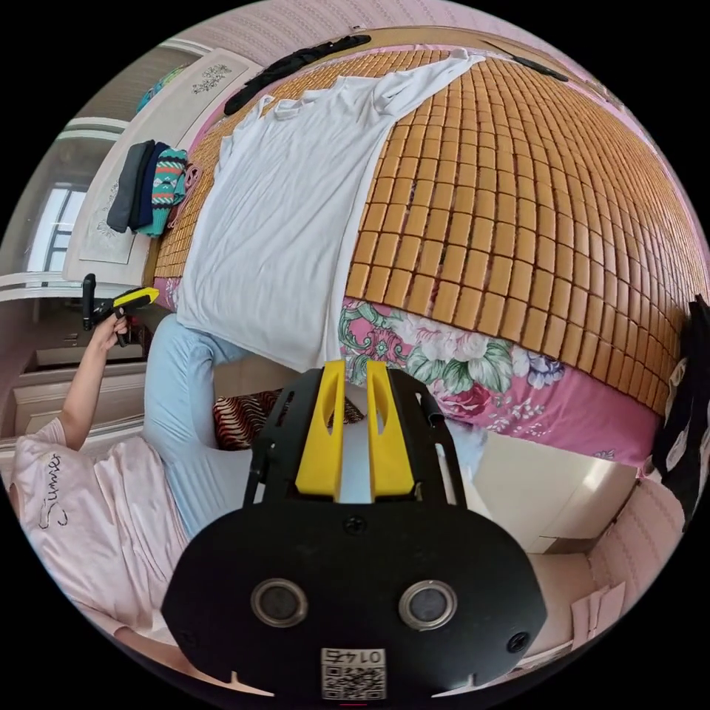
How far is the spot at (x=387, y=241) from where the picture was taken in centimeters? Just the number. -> 21.3
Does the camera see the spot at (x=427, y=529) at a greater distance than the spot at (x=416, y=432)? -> nope
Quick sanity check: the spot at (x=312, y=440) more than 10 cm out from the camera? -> nope
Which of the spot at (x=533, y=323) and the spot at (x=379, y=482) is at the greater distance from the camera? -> spot at (x=533, y=323)
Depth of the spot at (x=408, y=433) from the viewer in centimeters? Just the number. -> 7.4
